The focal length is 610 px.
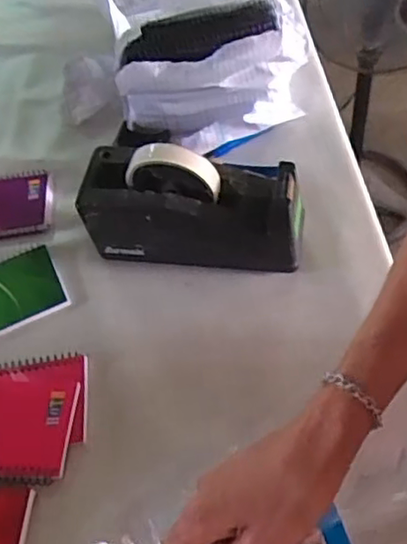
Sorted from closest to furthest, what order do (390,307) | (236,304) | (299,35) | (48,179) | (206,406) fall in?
(390,307) → (206,406) → (236,304) → (48,179) → (299,35)

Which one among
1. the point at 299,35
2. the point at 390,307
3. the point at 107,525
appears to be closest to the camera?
the point at 390,307

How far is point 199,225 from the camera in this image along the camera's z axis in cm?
54.5

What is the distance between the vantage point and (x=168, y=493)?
45.9 cm

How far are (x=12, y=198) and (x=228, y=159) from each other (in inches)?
9.30

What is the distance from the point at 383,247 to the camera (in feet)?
1.885

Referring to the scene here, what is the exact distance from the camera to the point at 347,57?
1.210m

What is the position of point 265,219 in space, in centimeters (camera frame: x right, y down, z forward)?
(5.5, -4.6, 53.6)

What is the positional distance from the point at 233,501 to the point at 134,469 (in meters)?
0.165

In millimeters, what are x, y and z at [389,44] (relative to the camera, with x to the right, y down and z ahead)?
(369, -450, 1181)

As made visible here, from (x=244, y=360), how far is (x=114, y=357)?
11.8 cm

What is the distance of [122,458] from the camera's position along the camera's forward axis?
0.489 metres

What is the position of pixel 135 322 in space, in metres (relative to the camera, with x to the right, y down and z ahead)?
(-0.063, 0.047, 0.568)

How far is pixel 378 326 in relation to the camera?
1.076ft

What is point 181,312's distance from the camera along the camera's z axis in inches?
22.31

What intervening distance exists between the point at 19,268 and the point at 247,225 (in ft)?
0.760

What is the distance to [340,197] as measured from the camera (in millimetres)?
628

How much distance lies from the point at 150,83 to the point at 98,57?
0.150m

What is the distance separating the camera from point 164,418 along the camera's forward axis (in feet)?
1.670

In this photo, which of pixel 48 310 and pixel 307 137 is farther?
pixel 307 137

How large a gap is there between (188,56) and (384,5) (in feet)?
2.049

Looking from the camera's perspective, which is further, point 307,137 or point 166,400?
point 307,137

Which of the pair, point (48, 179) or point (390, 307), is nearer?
point (390, 307)
